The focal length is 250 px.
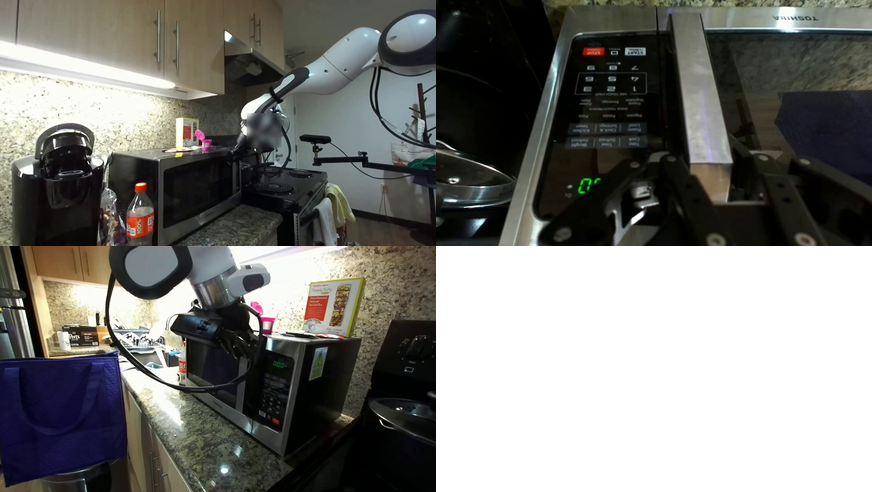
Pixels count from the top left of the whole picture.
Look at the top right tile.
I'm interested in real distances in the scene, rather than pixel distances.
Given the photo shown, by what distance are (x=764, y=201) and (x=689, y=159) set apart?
0.049 meters

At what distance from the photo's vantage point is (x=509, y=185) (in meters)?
0.362

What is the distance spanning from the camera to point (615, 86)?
0.823 ft

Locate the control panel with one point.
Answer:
[613, 102]

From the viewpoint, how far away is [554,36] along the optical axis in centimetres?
34.4

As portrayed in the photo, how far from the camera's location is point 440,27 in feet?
0.906

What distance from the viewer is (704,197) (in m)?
0.091

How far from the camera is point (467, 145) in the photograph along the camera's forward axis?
30.5cm

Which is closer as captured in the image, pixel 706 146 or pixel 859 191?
pixel 859 191

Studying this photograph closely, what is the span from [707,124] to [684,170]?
44 millimetres

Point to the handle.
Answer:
[704, 98]

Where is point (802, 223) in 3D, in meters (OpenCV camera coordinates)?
(0.045, 0.030, 0.076)

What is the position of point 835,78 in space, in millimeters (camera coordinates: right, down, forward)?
(210, -53, 292)

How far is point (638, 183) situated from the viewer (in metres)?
0.113

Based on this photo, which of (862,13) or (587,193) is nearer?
(587,193)

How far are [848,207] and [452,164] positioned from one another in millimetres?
373

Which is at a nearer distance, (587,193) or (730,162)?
(587,193)

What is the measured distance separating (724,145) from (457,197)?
39.6 cm

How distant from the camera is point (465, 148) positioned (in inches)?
11.83
